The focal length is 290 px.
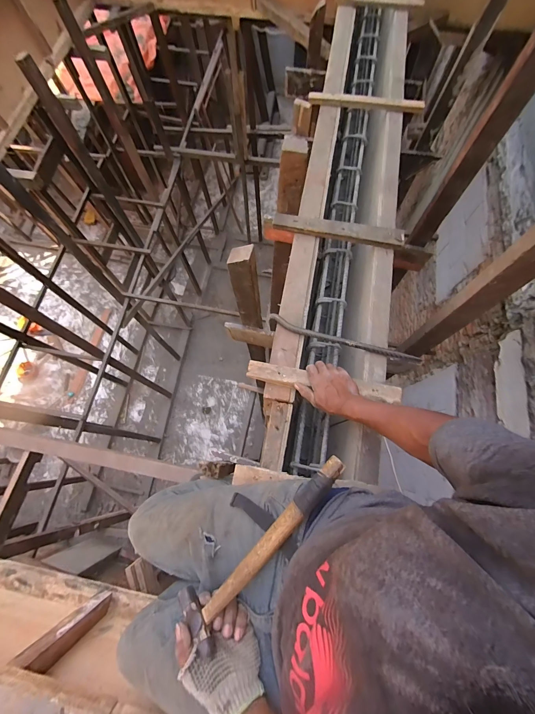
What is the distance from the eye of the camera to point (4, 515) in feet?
3.40

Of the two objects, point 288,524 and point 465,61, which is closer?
point 288,524

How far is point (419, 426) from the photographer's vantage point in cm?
45.5

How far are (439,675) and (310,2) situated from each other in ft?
8.59

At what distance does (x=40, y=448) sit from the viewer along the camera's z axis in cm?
104.7

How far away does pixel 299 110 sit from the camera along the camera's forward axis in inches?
53.58

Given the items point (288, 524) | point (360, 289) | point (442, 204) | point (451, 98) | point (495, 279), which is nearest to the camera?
point (288, 524)

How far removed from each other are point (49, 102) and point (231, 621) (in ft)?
7.72

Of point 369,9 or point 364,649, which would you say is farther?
point 369,9

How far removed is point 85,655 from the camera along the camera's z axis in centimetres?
71.9

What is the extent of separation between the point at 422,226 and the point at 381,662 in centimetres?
133.7

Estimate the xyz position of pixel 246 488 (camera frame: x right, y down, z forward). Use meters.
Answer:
(-0.040, 0.243, 0.537)

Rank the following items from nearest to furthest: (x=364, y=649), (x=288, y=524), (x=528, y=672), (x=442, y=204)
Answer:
(x=528, y=672) → (x=364, y=649) → (x=288, y=524) → (x=442, y=204)

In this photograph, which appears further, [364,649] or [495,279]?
[495,279]

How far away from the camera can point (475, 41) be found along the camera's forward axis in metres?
1.05

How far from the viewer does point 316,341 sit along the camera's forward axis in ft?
2.44

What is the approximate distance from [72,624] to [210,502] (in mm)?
574

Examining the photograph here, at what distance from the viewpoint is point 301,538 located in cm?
46.4

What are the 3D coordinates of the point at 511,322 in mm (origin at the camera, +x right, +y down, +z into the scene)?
(1188, -170, 1416)

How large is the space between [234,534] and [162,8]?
2.80m

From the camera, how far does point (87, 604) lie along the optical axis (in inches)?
31.25

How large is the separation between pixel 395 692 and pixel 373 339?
2.005ft

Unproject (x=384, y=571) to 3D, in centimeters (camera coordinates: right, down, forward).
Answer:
(9.5, 17.4, 23.6)
